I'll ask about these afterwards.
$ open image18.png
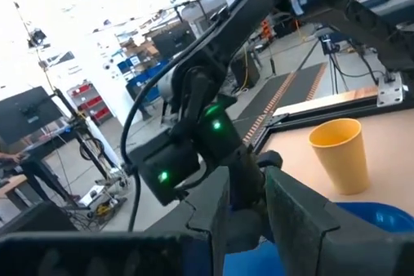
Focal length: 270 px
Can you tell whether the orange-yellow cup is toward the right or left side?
right
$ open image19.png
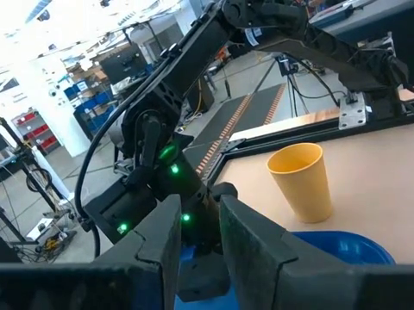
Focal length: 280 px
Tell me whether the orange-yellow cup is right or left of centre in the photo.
right
